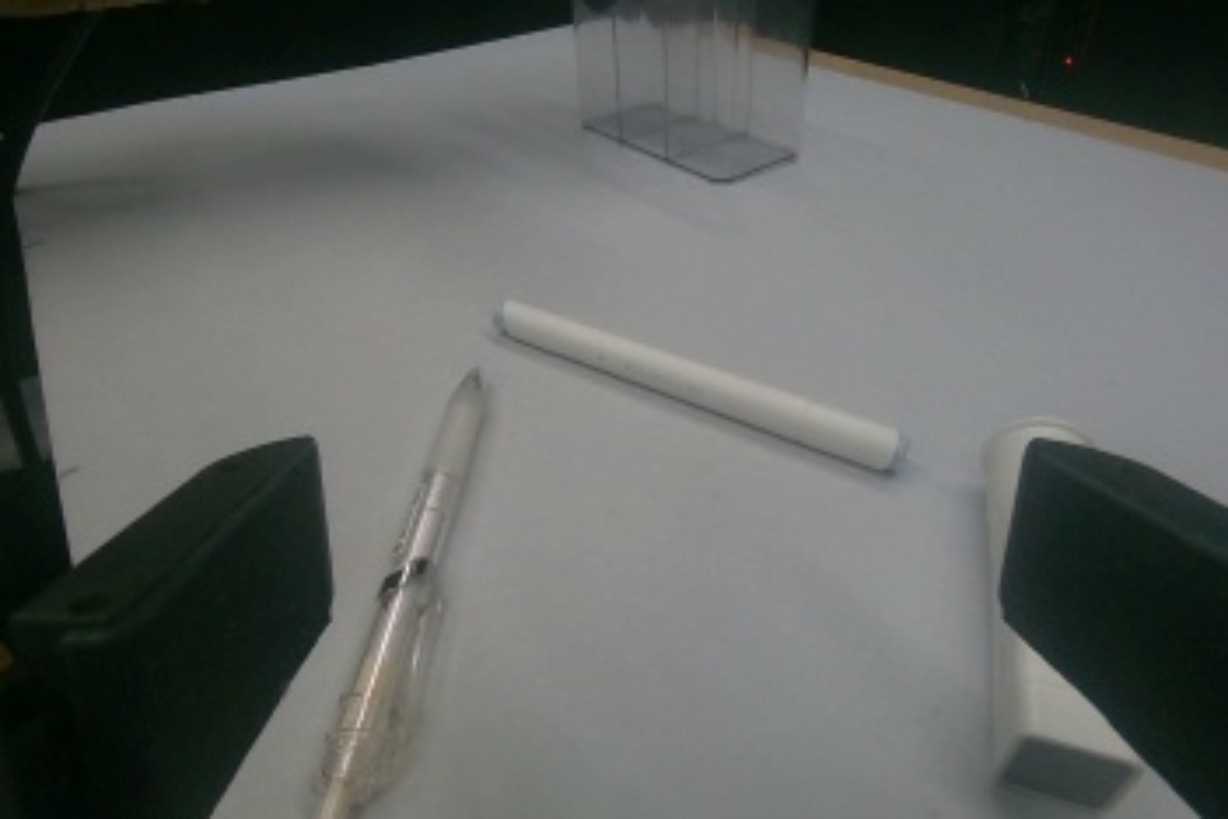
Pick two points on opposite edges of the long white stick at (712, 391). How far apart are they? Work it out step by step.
Real size ~ 14.1 cm
Edge pixels: (496, 316), (899, 456)
Size in pixels = sqrt((899 - 496)**2 + (456 - 316)**2) = 427 px
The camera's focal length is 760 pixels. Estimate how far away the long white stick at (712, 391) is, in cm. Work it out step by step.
Depth = focal length * real size / size in pixels = 760 * 14.1 / 427 = 25.1 cm
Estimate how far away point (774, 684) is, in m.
0.17
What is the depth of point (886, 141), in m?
0.42
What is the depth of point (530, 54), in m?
0.60
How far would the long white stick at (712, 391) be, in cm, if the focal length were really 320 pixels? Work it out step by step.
Depth = focal length * real size / size in pixels = 320 * 14.1 / 427 = 10.6 cm
